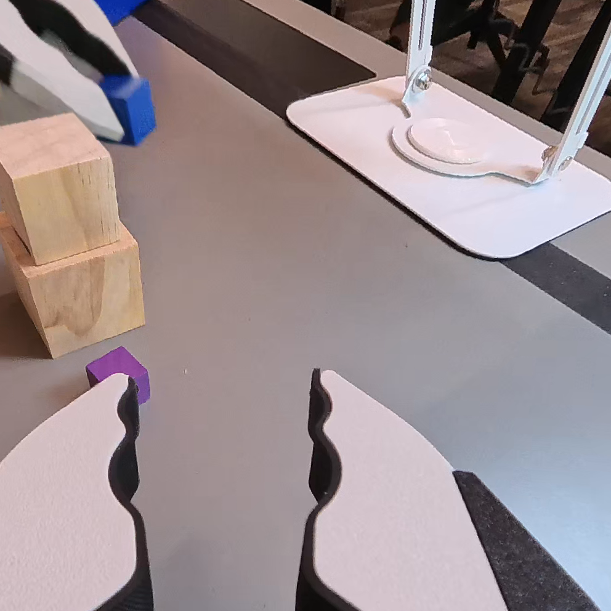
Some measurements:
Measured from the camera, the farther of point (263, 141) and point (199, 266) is point (263, 141).
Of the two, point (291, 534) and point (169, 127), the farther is point (169, 127).
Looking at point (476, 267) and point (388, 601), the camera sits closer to point (388, 601).
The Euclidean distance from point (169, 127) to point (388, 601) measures 40.4 centimeters.
